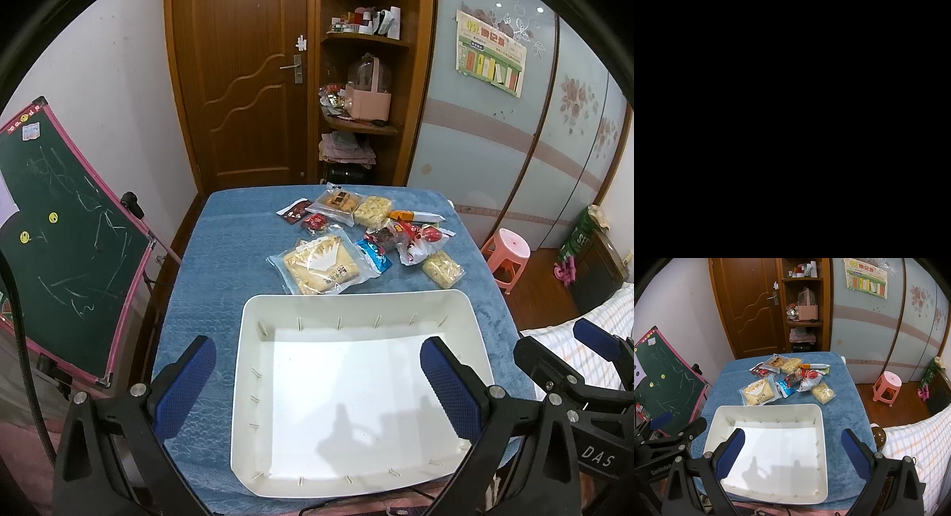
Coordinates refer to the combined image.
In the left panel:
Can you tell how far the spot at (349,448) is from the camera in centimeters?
25.4 centimeters
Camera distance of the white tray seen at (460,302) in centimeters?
31.1 centimeters
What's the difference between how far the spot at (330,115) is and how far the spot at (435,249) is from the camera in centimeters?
55.1 centimeters
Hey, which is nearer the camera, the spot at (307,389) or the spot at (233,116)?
the spot at (307,389)
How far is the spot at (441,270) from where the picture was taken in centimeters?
41.0 centimeters
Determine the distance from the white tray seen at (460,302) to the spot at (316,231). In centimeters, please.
30.2 centimeters
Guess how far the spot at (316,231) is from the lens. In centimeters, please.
48.8 centimeters
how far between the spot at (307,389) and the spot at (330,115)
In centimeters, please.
108.5 centimeters
